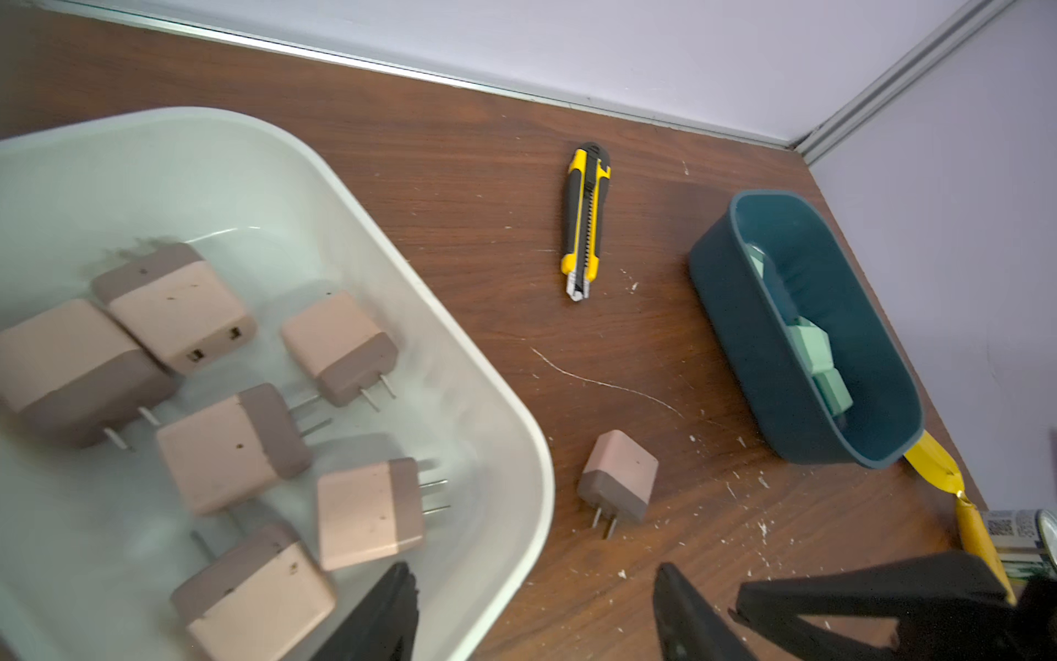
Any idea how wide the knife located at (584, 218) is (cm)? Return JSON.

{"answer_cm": 3.6}

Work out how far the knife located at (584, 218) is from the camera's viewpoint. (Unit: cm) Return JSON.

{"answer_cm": 32.2}

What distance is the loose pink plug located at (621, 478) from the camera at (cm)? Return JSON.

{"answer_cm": 23.5}

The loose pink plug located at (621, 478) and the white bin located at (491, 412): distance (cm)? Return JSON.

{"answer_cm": 10.0}

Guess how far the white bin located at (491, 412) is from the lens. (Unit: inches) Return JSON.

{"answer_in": 7.5}

